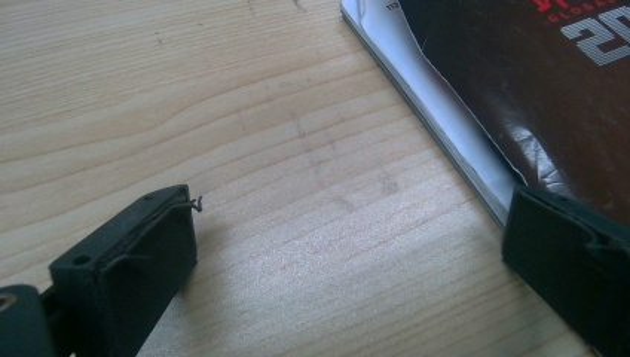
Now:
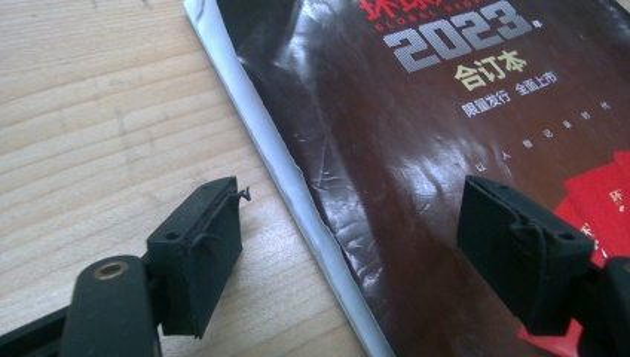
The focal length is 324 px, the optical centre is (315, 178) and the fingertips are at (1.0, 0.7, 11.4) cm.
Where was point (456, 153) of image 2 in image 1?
out of view
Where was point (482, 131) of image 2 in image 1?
out of view
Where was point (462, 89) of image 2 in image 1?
out of view
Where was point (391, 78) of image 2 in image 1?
[581, 72]
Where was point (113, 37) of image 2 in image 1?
[275, 41]
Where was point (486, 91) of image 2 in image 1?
out of view
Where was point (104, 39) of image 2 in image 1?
[267, 43]
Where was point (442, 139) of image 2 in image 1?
out of view
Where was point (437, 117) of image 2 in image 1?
out of view
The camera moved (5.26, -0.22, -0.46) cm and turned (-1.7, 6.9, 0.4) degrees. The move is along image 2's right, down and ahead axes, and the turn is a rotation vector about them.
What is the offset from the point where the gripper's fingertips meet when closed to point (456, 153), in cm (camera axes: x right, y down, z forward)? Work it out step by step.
Same point in image 1: out of view, so can't triangulate
Estimated depth: about 12.2 cm
Right of the camera = (x - centre x) * depth / focal length = (456 - 315) * 12.2 / 324 = 5.3 cm
Down from the camera = (y - centre y) * depth / focal length = (153 - 178) * 12.2 / 324 = -0.9 cm
From the fingertips = (right, down, depth) - fingertips = (5.3, -0.9, 12.2) - (1.0, 0.7, 11.4) = (4.3, -1.6, 0.8) cm
Between the fingers? maybe
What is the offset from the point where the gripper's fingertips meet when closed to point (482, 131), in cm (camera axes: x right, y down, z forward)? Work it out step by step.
Same point in image 1: out of view, so can't triangulate
Estimated depth: about 12.8 cm
Right of the camera = (x - centre x) * depth / focal length = (482 - 315) * 12.8 / 324 = 6.6 cm
Down from the camera = (y - centre y) * depth / focal length = (131 - 178) * 12.8 / 324 = -1.9 cm
From the fingertips = (right, down, depth) - fingertips = (6.6, -1.9, 12.8) - (1.0, 0.7, 11.4) = (5.6, -2.6, 1.4) cm
Between the fingers? no
